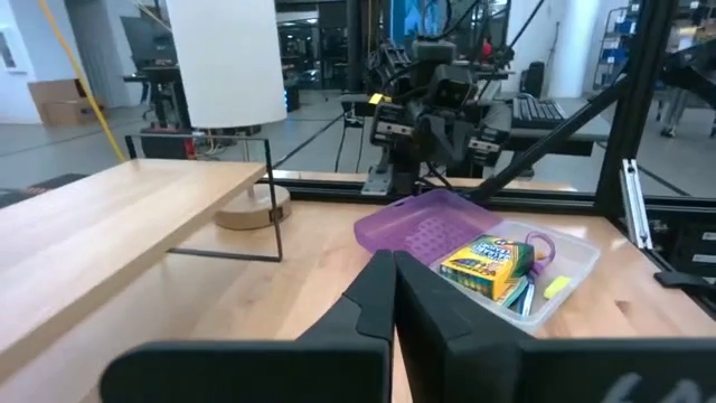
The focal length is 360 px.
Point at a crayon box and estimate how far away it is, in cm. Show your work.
Pixel: (484, 265)
Opposite edges: (462, 248), (525, 279)
Size in the image = √((525 - 462)² + (279 - 248)²) = 70 px
Real size ≈ 8.2 cm
Depth = focal length × real size / size in the image = 360 × 8.2 / 70 = 42.2 cm
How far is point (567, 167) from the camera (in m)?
1.110
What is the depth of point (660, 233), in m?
0.647
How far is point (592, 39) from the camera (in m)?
4.563
